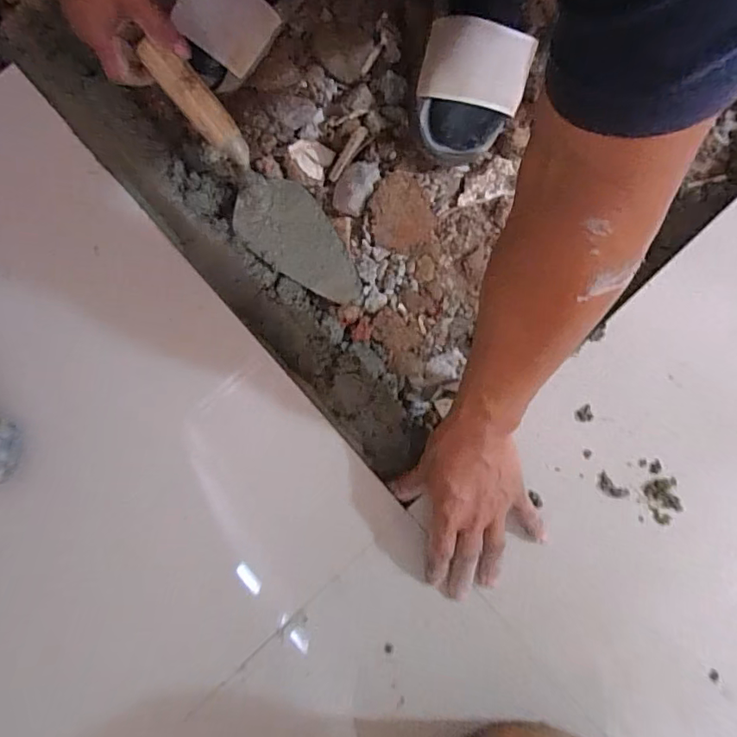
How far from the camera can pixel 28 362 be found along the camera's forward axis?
1.464 ft

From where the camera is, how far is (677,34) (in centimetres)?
16.8

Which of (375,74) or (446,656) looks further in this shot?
(375,74)

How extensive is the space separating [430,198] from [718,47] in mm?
377

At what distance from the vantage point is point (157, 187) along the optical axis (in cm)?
47.2

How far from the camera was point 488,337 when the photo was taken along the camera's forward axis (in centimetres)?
32.8

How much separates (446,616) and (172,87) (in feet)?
1.726

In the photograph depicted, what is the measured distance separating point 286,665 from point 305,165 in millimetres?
471

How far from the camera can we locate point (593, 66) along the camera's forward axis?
193mm

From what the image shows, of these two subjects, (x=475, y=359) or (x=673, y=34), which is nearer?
(x=673, y=34)

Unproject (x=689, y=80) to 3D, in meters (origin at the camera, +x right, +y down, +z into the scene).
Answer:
(0.114, -0.103, 0.177)

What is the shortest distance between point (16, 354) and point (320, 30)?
0.458 metres

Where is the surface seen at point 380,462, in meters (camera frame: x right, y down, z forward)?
(0.010, 0.086, 0.479)

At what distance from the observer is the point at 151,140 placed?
1.571ft

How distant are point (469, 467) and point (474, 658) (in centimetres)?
17.5

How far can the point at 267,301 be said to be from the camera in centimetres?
47.9

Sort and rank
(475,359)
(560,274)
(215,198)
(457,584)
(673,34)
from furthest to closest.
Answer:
(215,198) → (457,584) → (475,359) → (560,274) → (673,34)

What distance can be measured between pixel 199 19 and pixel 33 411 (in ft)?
1.367

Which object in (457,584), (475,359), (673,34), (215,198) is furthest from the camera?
(215,198)

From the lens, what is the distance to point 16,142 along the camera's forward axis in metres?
0.473

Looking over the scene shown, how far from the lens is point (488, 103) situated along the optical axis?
1.644ft

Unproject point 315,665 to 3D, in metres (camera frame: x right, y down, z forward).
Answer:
(-0.047, 0.253, 0.449)

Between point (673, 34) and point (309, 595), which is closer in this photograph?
point (673, 34)
